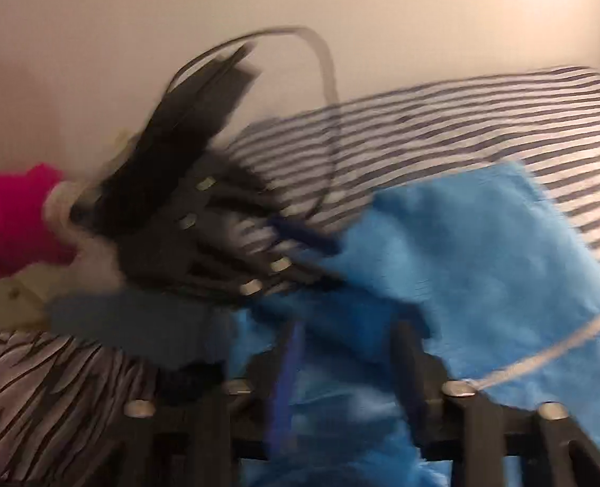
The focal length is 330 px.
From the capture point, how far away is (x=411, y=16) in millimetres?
364

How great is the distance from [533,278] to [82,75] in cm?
56.2

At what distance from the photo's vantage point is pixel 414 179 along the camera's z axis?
313 millimetres

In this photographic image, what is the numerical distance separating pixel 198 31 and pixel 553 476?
0.468 m

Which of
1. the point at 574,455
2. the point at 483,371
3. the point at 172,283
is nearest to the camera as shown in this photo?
the point at 574,455

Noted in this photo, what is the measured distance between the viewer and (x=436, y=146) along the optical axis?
1.100ft

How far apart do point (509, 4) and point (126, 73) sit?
1.987 feet

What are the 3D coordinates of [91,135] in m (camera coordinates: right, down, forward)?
(-0.332, -0.163, 0.414)

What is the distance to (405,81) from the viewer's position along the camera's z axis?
0.446m

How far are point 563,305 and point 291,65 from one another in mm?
422

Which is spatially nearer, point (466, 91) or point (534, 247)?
point (534, 247)

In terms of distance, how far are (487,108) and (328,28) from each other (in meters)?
0.242

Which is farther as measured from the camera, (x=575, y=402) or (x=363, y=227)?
(x=363, y=227)

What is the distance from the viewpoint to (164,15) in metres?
0.304

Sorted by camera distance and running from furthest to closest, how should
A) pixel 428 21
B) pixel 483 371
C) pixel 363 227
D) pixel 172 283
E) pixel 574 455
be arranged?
pixel 428 21
pixel 363 227
pixel 483 371
pixel 172 283
pixel 574 455

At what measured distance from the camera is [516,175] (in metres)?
0.233

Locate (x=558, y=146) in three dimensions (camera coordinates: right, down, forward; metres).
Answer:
(0.313, -0.120, 0.295)

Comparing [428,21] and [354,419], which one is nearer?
[354,419]

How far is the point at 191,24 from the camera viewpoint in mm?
323

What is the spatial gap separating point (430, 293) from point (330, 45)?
355mm

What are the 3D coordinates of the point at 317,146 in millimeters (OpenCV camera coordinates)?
(20, -120, 390)

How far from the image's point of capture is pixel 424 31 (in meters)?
0.386

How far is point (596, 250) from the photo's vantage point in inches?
8.41
